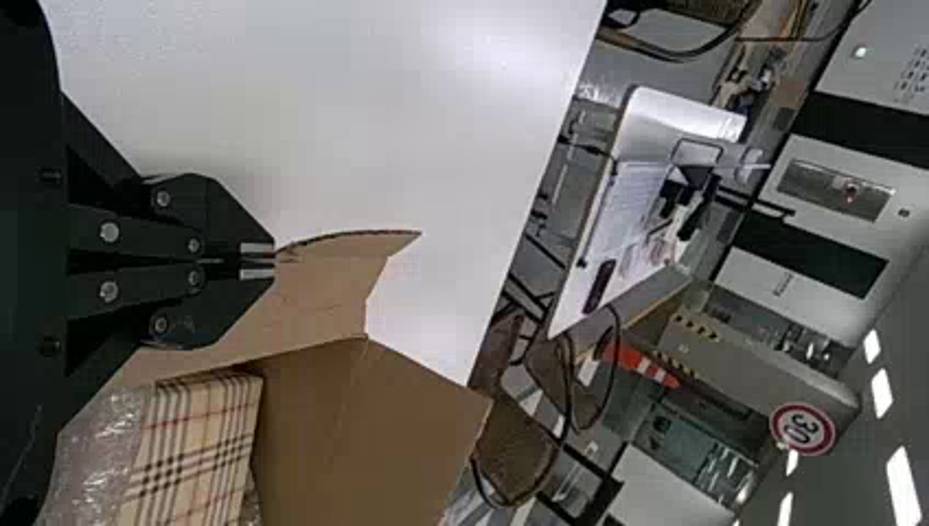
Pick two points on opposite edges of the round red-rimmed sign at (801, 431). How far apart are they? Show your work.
Real size ≈ 38.6 cm
Edges: (793, 447), (813, 408)
Size in pixels = √((813 - 793)² + (447 - 408)²) = 44 px
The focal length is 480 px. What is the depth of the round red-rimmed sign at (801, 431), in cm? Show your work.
Depth = focal length × real size / size in pixels = 480 × 38.6 / 44 = 421.1 cm
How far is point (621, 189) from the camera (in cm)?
103.7
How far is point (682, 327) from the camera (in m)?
7.596
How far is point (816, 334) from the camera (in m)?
8.190
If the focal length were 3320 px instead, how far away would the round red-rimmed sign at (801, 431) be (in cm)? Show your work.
Depth = focal length × real size / size in pixels = 3320 × 38.6 / 44 = 2912.5 cm
